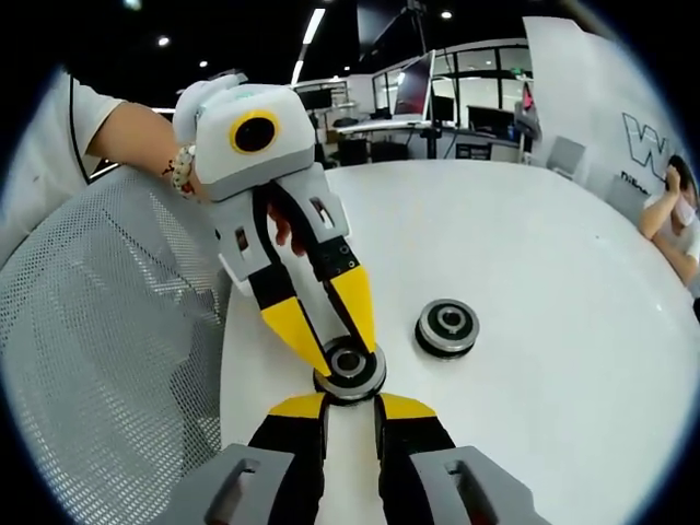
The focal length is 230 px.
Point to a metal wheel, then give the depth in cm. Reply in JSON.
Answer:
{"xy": [350, 371], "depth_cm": 12.0}

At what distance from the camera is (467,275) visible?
19.7 centimetres

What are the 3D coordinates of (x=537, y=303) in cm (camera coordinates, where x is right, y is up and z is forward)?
(16.7, -2.3, 15.9)

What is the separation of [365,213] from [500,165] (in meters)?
0.583

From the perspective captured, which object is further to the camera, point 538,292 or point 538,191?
point 538,191

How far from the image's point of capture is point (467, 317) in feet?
0.459

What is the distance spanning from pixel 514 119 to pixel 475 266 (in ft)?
7.991

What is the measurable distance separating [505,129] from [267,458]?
2.852 meters

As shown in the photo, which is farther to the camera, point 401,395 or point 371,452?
point 401,395

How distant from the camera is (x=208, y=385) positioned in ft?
0.476

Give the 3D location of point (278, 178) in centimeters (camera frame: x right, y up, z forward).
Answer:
(-5.0, 6.7, 14.0)

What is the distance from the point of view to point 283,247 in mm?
258

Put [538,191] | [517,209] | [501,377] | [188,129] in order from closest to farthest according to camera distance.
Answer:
1. [188,129]
2. [501,377]
3. [517,209]
4. [538,191]

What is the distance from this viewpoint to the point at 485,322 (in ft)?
0.510

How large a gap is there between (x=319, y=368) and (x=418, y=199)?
0.992 ft

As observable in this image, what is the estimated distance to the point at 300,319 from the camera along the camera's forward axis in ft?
0.389

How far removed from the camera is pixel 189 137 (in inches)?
3.70

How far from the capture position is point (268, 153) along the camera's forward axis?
0.114 meters
